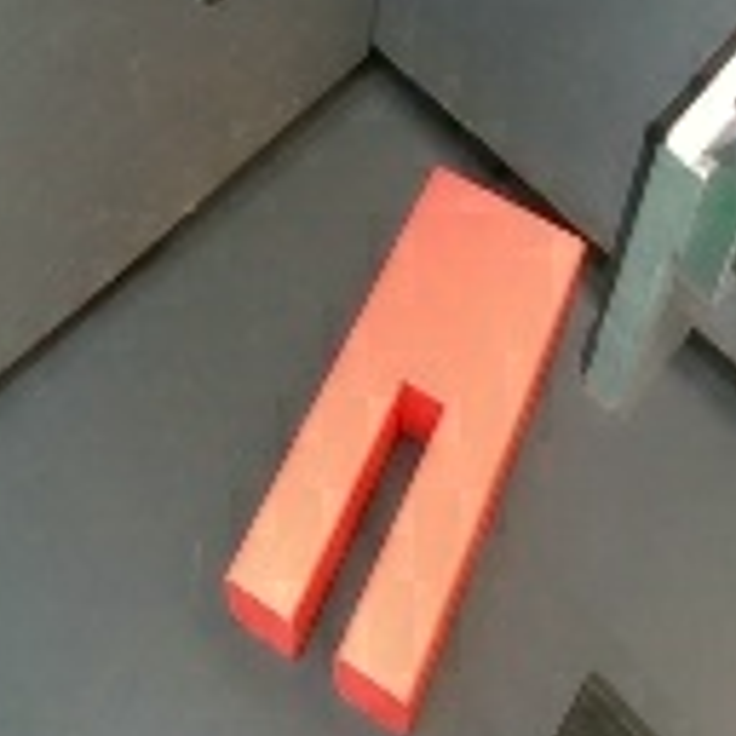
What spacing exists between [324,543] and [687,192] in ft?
0.627

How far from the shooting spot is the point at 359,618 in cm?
27.4

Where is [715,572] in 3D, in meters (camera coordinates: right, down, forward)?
(0.118, 0.052, 0.308)

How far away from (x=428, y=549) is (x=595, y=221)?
0.132 metres

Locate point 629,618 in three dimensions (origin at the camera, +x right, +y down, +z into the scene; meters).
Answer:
(0.086, 0.062, 0.301)

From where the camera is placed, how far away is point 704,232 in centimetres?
11.3

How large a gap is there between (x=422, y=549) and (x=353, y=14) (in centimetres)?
19.8

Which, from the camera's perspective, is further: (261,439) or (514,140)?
(514,140)

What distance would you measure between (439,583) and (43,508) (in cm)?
14.0

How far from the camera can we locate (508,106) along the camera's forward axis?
373 millimetres

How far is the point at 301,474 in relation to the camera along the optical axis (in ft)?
0.965

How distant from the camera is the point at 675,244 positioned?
4.54 inches

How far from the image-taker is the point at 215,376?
339 mm

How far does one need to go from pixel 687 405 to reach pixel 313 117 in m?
0.182

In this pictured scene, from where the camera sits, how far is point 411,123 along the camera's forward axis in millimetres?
398

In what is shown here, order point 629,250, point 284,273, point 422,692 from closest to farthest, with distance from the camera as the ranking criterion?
point 629,250
point 422,692
point 284,273

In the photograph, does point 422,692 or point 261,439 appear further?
point 261,439

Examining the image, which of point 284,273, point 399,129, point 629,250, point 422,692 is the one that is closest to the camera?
point 629,250

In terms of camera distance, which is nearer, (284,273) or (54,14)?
(54,14)

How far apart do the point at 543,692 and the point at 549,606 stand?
2.2 centimetres

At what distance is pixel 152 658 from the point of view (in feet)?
0.958

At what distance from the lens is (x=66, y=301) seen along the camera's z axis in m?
0.339

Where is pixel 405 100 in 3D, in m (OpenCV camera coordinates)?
(0.017, -0.091, 0.404)
